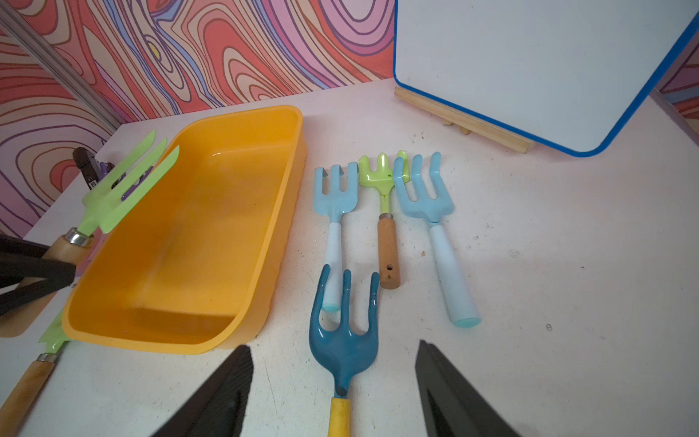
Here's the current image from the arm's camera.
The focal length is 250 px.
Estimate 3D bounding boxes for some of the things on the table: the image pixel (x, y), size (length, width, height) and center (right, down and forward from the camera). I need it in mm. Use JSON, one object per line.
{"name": "light blue hand fork", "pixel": [463, 311], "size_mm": [187, 64, 22], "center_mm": [108, 20, 294]}

